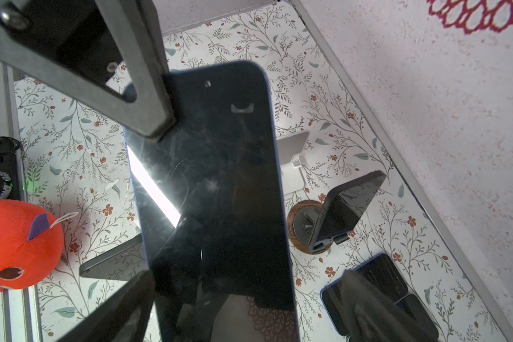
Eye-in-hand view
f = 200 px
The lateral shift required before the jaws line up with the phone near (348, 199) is 116 millimetres right.
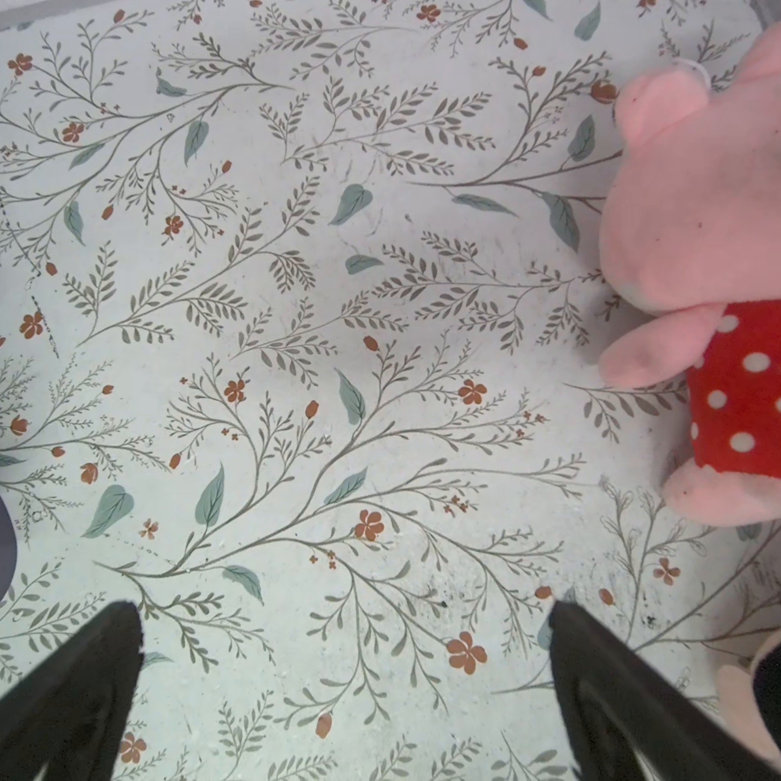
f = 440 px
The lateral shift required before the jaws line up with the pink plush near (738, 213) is 161 millimetres right.
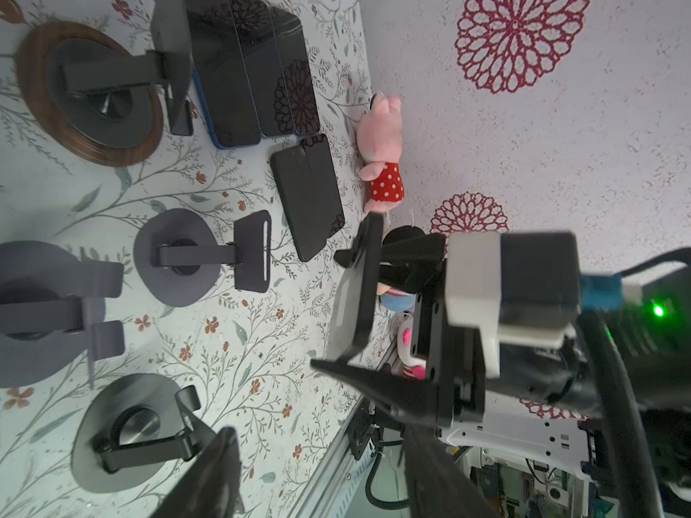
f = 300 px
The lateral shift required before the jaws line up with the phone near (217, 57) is 109 millimetres left.
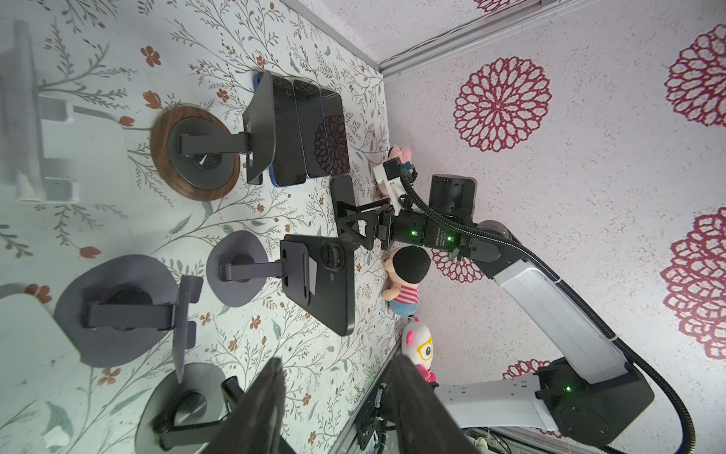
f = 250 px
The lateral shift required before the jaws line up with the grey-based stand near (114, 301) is 186 millimetres left.
